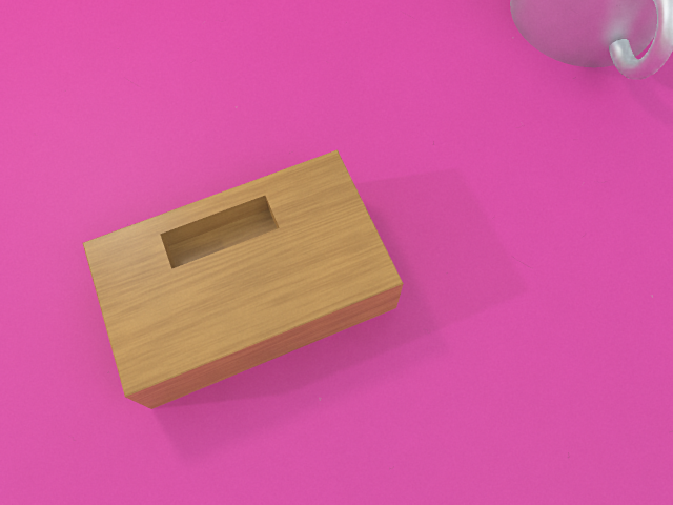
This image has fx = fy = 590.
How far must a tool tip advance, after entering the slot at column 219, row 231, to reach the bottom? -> 1.4 centimeters
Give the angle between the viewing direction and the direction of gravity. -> 23°
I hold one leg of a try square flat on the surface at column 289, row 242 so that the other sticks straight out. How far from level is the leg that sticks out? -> 90°
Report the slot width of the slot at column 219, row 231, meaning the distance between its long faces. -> 1.8 centimeters
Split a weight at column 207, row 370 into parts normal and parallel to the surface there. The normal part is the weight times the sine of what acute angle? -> 0°
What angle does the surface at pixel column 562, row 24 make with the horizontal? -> 89°
